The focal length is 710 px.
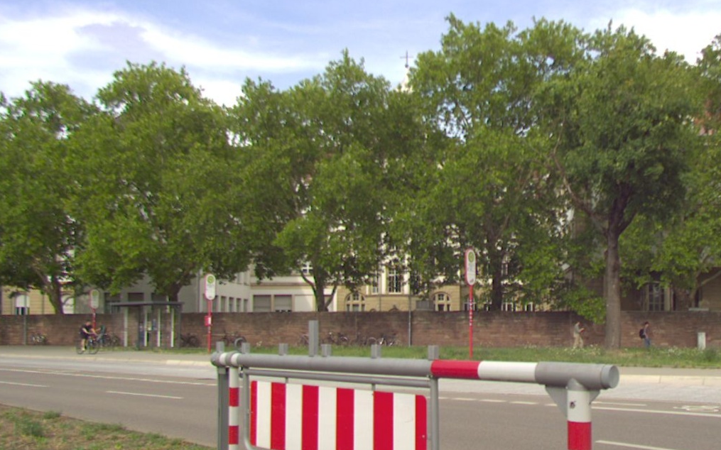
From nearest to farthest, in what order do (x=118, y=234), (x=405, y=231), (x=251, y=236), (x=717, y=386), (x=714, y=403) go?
(x=714, y=403) < (x=717, y=386) < (x=405, y=231) < (x=118, y=234) < (x=251, y=236)

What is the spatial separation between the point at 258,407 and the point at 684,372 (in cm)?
968

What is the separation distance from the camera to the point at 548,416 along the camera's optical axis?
9252 millimetres

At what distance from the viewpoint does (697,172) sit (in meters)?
21.4

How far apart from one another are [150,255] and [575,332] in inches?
996

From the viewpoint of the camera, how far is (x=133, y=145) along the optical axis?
44859 millimetres

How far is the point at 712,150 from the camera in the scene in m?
36.8

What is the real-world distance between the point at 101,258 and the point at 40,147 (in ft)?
40.4

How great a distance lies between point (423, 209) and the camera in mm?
40827

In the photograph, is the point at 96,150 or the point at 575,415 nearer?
the point at 575,415

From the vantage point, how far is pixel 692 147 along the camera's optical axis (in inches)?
864

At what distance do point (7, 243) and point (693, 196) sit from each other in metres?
46.8

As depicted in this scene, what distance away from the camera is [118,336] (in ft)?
167

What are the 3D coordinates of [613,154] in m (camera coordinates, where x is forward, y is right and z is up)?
(21.74, 7.96, 2.20)

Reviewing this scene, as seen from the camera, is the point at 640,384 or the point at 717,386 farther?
the point at 640,384

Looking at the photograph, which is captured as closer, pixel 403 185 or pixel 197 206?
pixel 197 206

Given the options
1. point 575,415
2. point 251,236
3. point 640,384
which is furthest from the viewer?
point 251,236

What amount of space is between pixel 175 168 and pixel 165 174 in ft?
5.92

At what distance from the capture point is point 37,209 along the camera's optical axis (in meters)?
46.3

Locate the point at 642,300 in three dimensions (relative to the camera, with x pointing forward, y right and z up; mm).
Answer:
(50452, 21092, -5372)

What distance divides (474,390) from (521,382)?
219cm

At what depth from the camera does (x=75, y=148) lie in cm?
4751

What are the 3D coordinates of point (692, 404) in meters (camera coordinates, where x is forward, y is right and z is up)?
(10.59, 5.34, -2.78)
